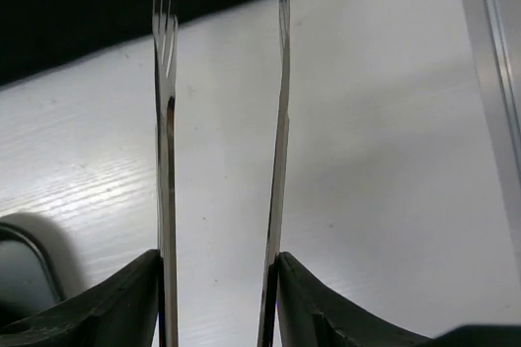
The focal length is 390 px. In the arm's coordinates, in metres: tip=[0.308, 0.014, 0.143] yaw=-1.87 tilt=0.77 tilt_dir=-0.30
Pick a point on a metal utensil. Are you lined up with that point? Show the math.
Metal utensil: at (163, 16)
Going straight down, the gripper lands at: (226, 220)
Gap right in the image: about -0.040 m
Gap up in the image: about 0.133 m
Image right, in the arm's axes = (cos(yaw), sin(yaw)) = (cos(-1.87), sin(-1.87)) = (-0.295, -0.956)
Image up, in the arm's axes = (-sin(yaw), cos(yaw)) = (0.956, -0.295)
Move = gap right * image right + gap up * image up = -0.040 * (-0.295, -0.956) + 0.133 * (0.956, -0.295) = (0.139, -0.001) m
Goal = tip + move = (0.308, 0.014) + (0.139, -0.001) = (0.447, 0.013) m
Length of the move = sqrt(0.139^2 + (-0.001)^2) = 0.139 m
Lined up (within 0.02 m)? 0.139 >= 0.02, so no
